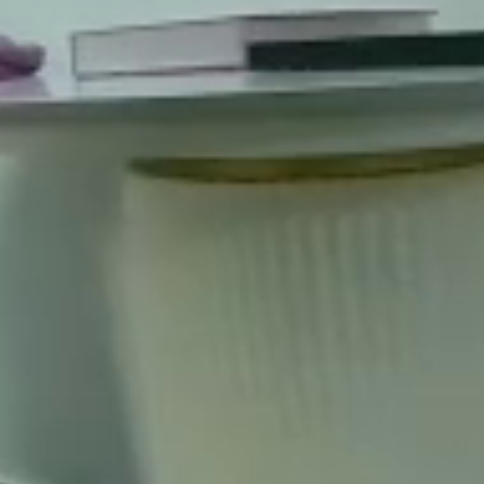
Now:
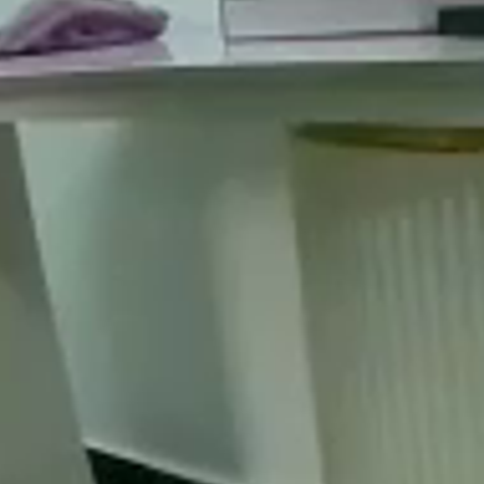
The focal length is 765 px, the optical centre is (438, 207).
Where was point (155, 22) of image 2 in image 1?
[31, 58]
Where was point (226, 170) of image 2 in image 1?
[117, 202]
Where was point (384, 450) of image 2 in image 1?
[231, 479]
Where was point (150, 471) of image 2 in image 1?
out of view
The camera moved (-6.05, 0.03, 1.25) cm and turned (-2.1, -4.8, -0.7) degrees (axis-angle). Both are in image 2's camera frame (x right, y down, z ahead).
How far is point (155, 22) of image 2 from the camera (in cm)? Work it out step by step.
Match in image 1: (31, 58)
Lens distortion: too large to triangulate
Estimated depth: about 65.4 cm
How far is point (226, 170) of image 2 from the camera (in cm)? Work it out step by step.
Match in image 1: (117, 202)
Lens distortion: too large to triangulate
Estimated depth: about 96.2 cm
